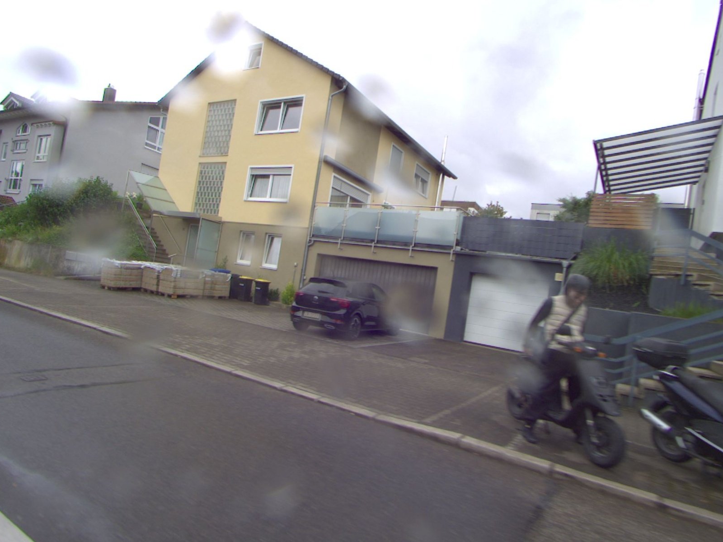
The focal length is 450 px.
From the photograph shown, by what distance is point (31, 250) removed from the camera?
60.6ft

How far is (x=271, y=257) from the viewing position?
18.6 metres

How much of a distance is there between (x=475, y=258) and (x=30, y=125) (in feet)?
109

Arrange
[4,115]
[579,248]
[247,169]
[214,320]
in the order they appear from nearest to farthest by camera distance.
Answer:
[214,320]
[579,248]
[247,169]
[4,115]

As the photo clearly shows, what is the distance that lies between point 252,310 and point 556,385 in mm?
11996

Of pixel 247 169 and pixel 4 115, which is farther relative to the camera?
pixel 4 115

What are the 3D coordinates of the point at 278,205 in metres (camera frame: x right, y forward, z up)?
(-3.37, 18.17, 2.54)

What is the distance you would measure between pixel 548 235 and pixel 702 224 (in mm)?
5287

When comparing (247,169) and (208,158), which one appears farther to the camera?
(208,158)

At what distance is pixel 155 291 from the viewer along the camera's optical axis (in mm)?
15437

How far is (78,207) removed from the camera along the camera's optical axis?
20.3 m

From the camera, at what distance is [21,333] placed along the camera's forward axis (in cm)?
793

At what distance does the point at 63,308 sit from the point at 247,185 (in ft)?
33.1

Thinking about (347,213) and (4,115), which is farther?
(4,115)

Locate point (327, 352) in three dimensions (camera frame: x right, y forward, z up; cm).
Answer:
(-68, 894, -158)

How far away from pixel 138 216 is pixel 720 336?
2450cm

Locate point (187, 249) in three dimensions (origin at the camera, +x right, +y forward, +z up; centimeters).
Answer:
(-814, 2104, 95)

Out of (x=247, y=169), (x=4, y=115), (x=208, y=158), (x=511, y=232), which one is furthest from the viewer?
(x=4, y=115)

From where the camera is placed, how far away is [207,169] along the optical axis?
21035 millimetres

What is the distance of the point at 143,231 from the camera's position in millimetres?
21571

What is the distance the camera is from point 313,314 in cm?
1058

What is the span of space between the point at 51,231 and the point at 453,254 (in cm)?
1619

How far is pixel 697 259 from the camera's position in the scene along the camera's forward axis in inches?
409
